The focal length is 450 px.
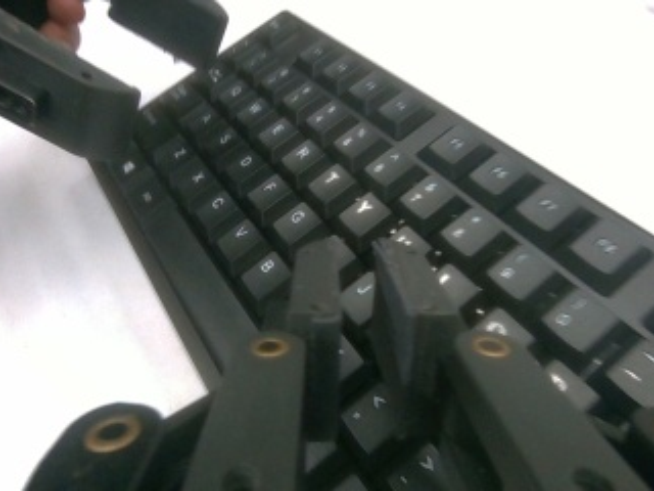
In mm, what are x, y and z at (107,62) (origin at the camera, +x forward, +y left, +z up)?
(279, 141, 117)

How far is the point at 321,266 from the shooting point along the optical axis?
0.092m

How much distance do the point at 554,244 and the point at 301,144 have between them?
96mm

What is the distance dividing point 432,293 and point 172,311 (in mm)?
105

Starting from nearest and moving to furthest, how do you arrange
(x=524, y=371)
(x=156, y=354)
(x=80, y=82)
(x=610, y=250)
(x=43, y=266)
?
1. (x=524, y=371)
2. (x=80, y=82)
3. (x=610, y=250)
4. (x=156, y=354)
5. (x=43, y=266)

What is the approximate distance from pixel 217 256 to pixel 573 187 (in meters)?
0.120

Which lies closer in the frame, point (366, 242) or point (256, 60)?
point (366, 242)

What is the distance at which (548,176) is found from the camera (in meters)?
0.142

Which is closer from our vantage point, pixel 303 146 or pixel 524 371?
pixel 524 371

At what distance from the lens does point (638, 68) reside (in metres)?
0.186

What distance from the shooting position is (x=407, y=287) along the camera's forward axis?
0.083 m

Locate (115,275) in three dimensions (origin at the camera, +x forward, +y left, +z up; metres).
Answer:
(0.186, 0.090, -0.013)

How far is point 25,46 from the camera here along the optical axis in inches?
3.96

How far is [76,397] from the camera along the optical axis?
6.31 inches

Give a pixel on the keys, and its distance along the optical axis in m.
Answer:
(334, 185), 0.159 m

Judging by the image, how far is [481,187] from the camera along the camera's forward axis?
0.144 meters

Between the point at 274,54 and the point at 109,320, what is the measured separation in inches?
5.59

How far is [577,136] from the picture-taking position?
0.174 m
